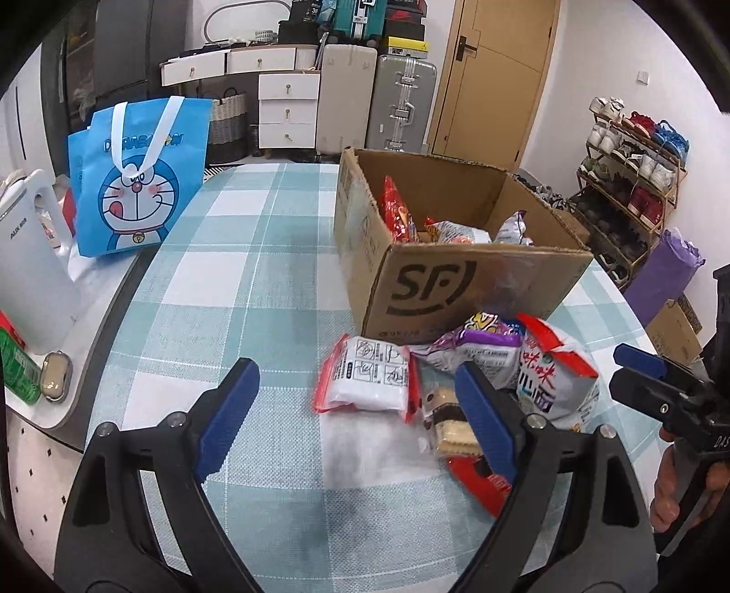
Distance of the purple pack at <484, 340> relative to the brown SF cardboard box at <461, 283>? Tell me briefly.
~0.052 meters
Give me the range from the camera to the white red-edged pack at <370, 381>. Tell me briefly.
About 0.225 meters.
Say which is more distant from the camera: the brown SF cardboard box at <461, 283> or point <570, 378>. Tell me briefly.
the brown SF cardboard box at <461, 283>
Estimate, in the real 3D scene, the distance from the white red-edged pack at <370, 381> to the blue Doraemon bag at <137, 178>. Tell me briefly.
roughly 0.568 meters
